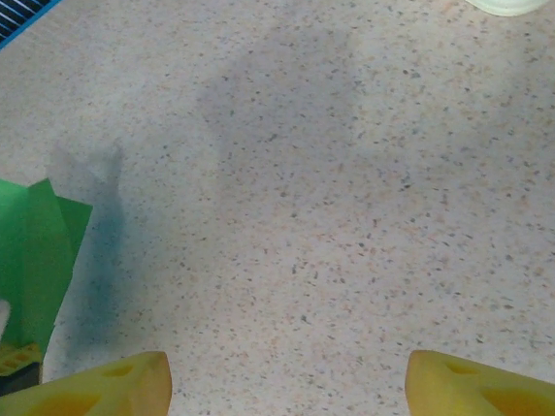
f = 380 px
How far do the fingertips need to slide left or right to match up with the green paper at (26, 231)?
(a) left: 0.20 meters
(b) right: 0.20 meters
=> a
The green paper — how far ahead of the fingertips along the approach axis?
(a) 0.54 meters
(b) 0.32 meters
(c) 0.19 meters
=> c
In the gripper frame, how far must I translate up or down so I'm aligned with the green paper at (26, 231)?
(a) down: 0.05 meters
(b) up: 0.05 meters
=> a
